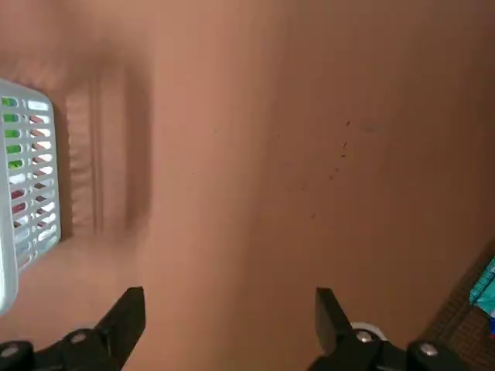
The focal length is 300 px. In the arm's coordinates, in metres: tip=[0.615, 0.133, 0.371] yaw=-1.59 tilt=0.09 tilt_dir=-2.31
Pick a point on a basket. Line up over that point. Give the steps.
Basket: pixel (24, 178)
Spot straight below the gripper: (230, 182)
Error right in the image ≈ -0.272 m
Error up in the image ≈ 0.027 m
Image right, in the arm's axes = (cos(yaw), sin(yaw)) = (cos(-1.59), sin(-1.59)) = (-0.019, -1.000)
Image up, in the arm's axes = (-sin(yaw), cos(yaw)) = (1.000, -0.019)
Move = error right * image right + error up * image up = -0.272 * (-0.019, -1.000) + 0.027 * (1.000, -0.019) = (0.032, 0.271) m
New position = tip + move = (0.615, 0.133) + (0.032, 0.271) = (0.647, 0.404) m
Length of the move = sqrt(0.032^2 + 0.271^2) = 0.273 m
Lined up to begin with (within 0.02 m)? 0.273 >= 0.02, so no
